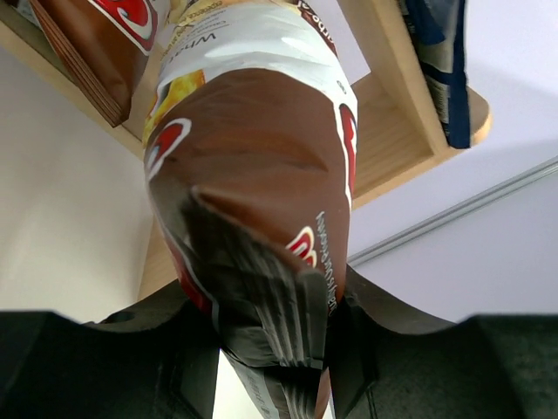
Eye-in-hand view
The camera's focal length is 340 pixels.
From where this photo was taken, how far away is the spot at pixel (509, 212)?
Maybe 87.7 cm.
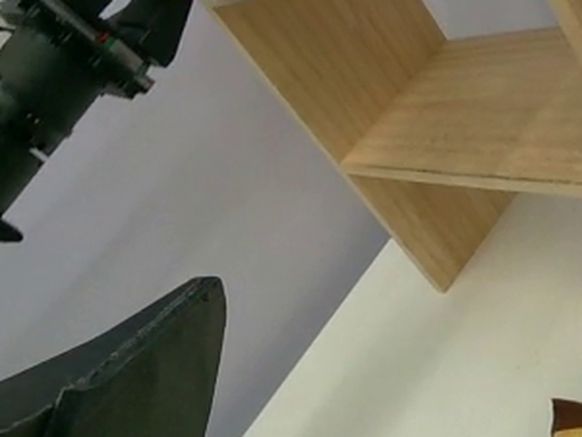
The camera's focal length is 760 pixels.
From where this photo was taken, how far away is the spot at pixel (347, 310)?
Maybe 98.1 cm.
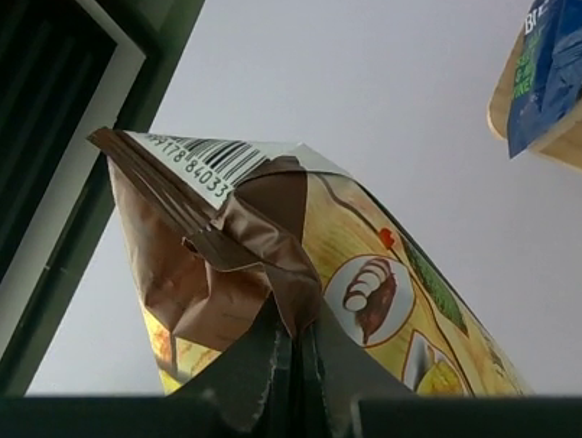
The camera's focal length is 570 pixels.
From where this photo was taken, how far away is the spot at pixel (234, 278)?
Maybe 13.5 cm.
